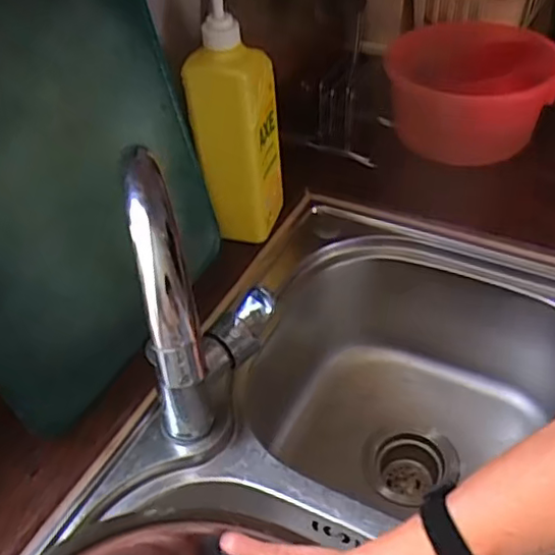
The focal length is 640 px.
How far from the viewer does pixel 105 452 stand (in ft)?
1.877

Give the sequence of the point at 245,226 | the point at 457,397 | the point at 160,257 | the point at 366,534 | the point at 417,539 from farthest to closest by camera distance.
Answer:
the point at 457,397 > the point at 245,226 > the point at 366,534 > the point at 417,539 > the point at 160,257

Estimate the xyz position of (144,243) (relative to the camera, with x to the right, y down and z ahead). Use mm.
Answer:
(-61, -15, 292)

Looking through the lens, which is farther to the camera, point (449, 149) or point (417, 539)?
point (449, 149)

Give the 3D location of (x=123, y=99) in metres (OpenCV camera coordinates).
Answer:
(-0.141, -0.163, 0.586)

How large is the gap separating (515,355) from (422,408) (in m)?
0.138

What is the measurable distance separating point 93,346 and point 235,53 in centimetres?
30.6

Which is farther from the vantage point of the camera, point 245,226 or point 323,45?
point 323,45

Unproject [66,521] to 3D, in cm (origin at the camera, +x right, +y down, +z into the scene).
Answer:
(-17.5, 20.3, 52.8)

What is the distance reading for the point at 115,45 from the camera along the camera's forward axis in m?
0.560

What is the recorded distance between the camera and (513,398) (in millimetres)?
782

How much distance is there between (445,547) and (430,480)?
42.7 centimetres

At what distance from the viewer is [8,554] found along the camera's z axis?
504 millimetres

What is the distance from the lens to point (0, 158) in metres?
0.472

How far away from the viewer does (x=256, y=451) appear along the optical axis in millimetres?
581

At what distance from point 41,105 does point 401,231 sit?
0.442m

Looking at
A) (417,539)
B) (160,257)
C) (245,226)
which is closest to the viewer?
(160,257)

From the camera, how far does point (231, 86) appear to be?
0.619m

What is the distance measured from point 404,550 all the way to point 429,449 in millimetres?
407

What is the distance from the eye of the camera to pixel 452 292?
30.50 inches

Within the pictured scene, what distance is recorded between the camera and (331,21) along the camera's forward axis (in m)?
0.833

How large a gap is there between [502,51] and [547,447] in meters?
0.738

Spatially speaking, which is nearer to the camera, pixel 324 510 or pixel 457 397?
pixel 324 510
